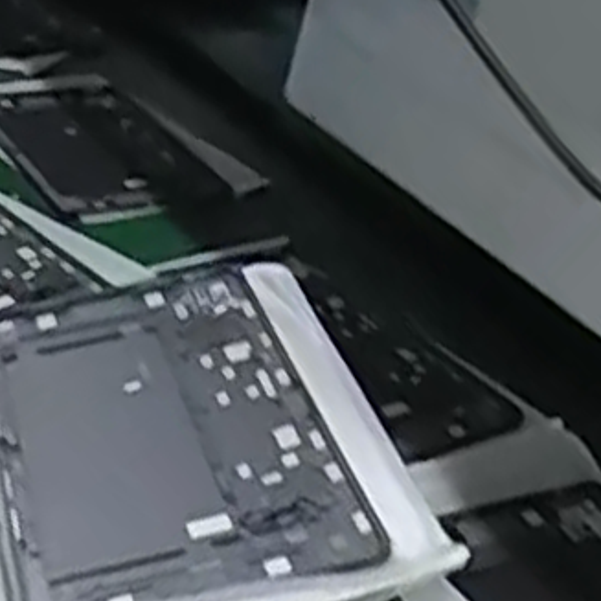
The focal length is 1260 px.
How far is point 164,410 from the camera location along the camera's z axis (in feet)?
2.21

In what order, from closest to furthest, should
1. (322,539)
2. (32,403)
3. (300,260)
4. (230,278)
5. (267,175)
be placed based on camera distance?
(322,539) < (32,403) < (230,278) < (300,260) < (267,175)

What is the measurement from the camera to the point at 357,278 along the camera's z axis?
1.01 metres

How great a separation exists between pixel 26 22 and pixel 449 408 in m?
0.86

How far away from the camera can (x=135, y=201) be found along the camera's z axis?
3.397 feet

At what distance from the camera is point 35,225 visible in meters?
0.99

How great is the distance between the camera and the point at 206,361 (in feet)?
2.34

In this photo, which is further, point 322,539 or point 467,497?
point 467,497

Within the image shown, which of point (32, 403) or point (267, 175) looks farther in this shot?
point (267, 175)

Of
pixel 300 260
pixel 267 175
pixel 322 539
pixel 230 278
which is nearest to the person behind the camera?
pixel 322 539

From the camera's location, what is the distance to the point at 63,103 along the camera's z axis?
1.20m

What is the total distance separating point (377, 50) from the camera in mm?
992

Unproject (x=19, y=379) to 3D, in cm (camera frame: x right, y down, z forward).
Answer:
(-15.8, 4.5, 70.4)

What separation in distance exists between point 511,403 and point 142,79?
643 millimetres

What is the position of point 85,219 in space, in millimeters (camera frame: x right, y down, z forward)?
(-173, -65, 1005)

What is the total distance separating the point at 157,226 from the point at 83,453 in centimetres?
39.2

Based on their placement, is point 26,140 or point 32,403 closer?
point 32,403

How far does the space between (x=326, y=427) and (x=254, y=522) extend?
7.4cm

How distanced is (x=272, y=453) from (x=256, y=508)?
0.04 m

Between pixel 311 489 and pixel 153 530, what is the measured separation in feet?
0.26

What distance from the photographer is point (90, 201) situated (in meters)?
1.02

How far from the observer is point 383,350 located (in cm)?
91.1

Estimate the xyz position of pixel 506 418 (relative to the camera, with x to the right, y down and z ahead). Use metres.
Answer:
(0.135, 0.076, 0.858)
